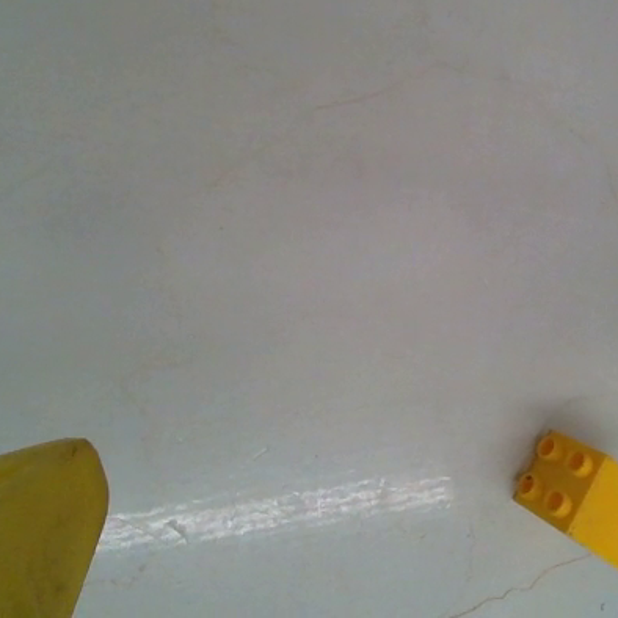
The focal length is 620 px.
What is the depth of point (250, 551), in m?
0.19
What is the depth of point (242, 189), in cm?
19.1
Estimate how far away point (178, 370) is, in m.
0.18
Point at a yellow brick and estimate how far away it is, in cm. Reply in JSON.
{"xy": [576, 488], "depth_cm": 21.9}
